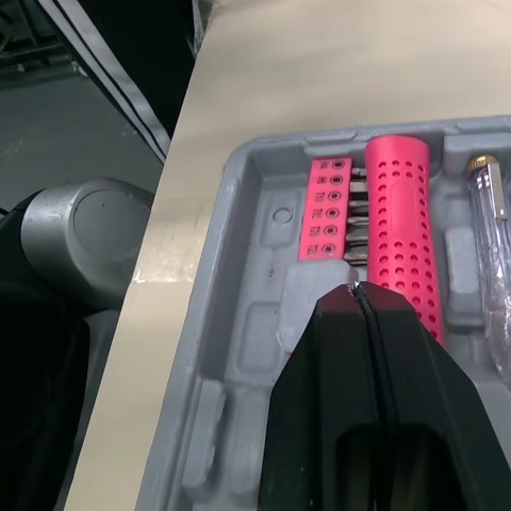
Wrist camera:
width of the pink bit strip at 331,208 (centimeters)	1.7
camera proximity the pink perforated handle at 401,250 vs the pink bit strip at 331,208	pink perforated handle
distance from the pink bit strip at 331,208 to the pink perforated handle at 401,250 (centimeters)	3.5
